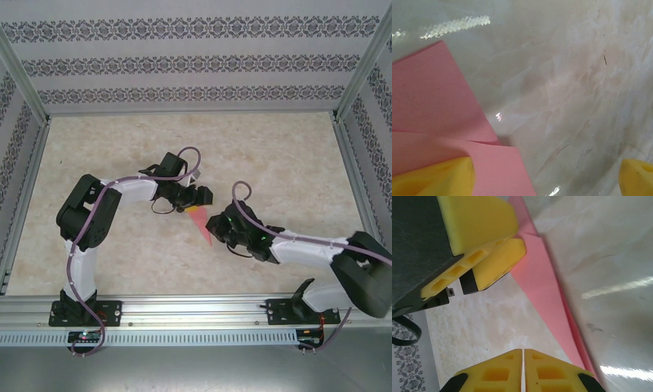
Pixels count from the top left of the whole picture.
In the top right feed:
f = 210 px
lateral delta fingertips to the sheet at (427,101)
4.4 cm left

